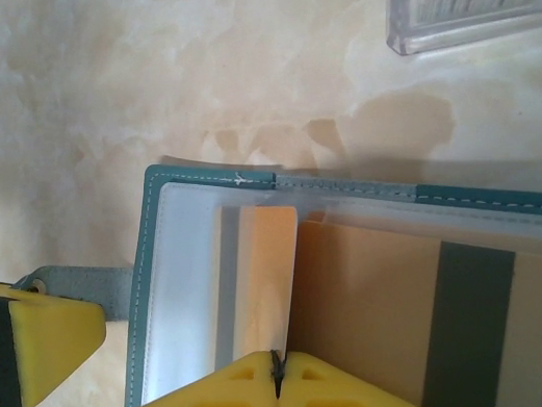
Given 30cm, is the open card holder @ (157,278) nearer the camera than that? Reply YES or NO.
YES
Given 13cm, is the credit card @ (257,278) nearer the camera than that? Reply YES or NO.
YES
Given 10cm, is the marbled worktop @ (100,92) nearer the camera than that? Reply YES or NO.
NO
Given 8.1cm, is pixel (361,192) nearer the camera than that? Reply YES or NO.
NO
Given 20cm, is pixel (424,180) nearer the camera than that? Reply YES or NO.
YES
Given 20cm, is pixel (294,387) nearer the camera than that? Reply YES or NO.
YES
